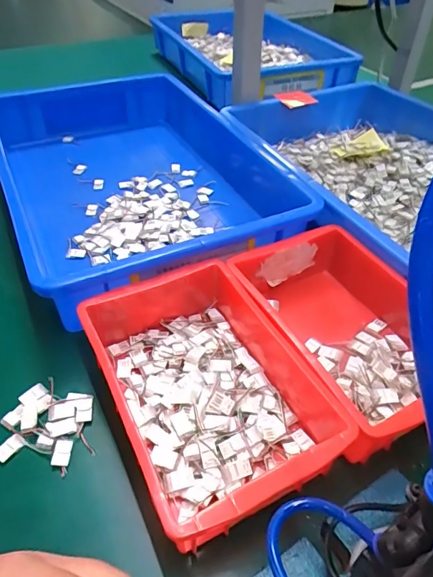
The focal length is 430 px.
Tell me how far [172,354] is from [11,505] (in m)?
0.153

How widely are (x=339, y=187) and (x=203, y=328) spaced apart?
282 mm

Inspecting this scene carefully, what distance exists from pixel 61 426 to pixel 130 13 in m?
0.785

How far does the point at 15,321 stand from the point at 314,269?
0.295 meters

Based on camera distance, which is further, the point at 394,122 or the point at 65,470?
the point at 394,122

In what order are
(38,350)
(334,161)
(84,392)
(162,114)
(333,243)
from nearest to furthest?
(84,392)
(38,350)
(333,243)
(334,161)
(162,114)

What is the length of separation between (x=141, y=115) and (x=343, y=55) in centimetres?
34.3

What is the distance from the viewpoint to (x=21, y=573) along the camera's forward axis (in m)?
0.203

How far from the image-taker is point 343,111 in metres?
0.616

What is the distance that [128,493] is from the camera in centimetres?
30.1

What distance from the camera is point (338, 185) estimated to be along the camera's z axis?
545mm

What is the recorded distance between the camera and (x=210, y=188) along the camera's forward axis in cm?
55.4

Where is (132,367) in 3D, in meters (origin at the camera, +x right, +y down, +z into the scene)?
(-0.070, 0.066, 0.363)

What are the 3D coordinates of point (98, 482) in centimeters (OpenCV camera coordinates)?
(-8.2, 13.5, 30.5)

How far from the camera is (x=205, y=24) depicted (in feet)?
2.551

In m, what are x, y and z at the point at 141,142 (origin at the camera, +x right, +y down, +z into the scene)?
(-0.111, -0.214, 0.633)

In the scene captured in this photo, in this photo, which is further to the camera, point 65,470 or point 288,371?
point 288,371

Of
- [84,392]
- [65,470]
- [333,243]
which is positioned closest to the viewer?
[65,470]

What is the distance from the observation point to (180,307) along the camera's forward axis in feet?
1.338

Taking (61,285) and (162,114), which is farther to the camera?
(162,114)

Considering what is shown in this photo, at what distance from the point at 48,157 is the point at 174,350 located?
361mm

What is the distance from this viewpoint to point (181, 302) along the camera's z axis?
411 mm

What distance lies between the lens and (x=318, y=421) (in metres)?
0.328
